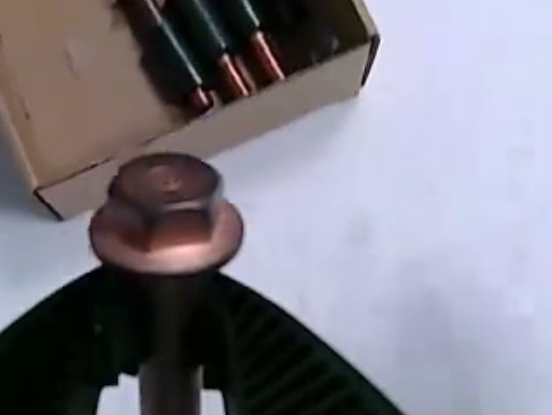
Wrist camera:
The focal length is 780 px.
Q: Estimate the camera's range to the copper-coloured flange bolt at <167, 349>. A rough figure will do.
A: As far as I can tell, the copper-coloured flange bolt at <167, 349> is 13 cm from the camera.
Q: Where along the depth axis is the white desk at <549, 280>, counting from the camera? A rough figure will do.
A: The distance between the lens and the white desk at <549, 280> is 35 cm.
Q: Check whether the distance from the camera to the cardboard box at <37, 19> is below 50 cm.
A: Yes
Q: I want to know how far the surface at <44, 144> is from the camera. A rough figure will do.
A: The depth of the surface at <44, 144> is 35 cm.
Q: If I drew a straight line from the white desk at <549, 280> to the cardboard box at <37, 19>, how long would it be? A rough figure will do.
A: As the crow flies, the white desk at <549, 280> to the cardboard box at <37, 19> is 26 cm.
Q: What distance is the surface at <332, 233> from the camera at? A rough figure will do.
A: The surface at <332, 233> is at a depth of 35 cm.
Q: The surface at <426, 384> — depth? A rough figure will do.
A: The range from the camera to the surface at <426, 384> is 33 cm.
